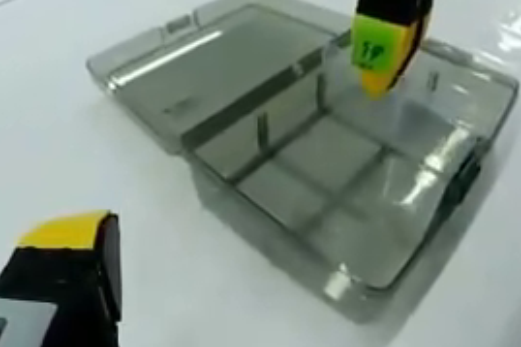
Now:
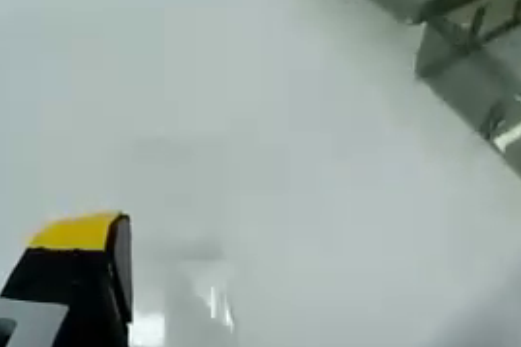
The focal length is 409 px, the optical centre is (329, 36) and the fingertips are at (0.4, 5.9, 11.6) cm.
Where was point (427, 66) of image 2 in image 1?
[213, 190]
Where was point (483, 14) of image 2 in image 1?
[266, 122]
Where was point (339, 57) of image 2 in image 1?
[128, 193]
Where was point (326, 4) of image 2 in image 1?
[121, 135]
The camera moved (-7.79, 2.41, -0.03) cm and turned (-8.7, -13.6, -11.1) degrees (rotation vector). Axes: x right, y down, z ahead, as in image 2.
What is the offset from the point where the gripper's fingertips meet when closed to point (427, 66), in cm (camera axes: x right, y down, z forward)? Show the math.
In image 1: (213, 190)
Lens distortion: too large to triangulate
Estimated depth: about 21.0 cm
Right of the camera = (x - centre x) * depth / focal length = (427 - 329) * 21.0 / 409 = 5.0 cm
Down from the camera = (y - centre y) * depth / focal length = (66 - 36) * 21.0 / 409 = 1.5 cm
Offset = (right, down, depth) - fingertips = (5.0, 1.5, 21.0) - (0.4, 5.9, 11.6) = (4.6, -4.4, 9.4) cm
Between the fingers? no
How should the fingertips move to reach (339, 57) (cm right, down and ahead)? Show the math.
In image 1: (128, 193)
Lens distortion: too large to triangulate
Estimated depth: about 22.7 cm
Right of the camera = (x - centre x) * depth / focal length = (339 - 329) * 22.7 / 409 = 0.6 cm
Down from the camera = (y - centre y) * depth / focal length = (57 - 36) * 22.7 / 409 = 1.2 cm
Offset = (right, down, depth) - fingertips = (0.6, 1.2, 22.7) - (0.4, 5.9, 11.6) = (0.2, -4.7, 11.1) cm
Between the fingers? no
